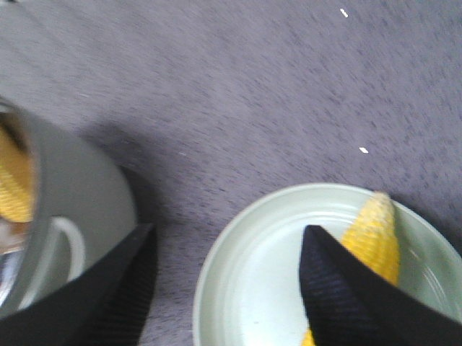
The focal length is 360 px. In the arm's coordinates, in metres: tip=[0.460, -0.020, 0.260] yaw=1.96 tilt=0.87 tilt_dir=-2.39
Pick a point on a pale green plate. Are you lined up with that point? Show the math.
Pale green plate: at (247, 300)
Where the gripper would land if lowered straight down: (318, 293)
Error right in the image ≈ -0.057 m
Error up in the image ≈ -0.006 m
Image right, in the arm's axes = (cos(yaw), sin(yaw)) = (cos(1.96), sin(1.96)) = (-0.379, 0.925)
Image up, in the arm's axes = (-sin(yaw), cos(yaw)) = (-0.925, -0.379)
Move = error right * image right + error up * image up = -0.057 * (-0.379, 0.925) + (-0.006) * (-0.925, -0.379) = (0.027, -0.050) m
Target = tip + move = (0.460, -0.020) + (0.027, -0.050) = (0.487, -0.070) m
Distance to move = sqrt(0.027^2 + (-0.050)^2) = 0.057 m
Lined up (within 0.02 m)? 0.057 >= 0.02, so no
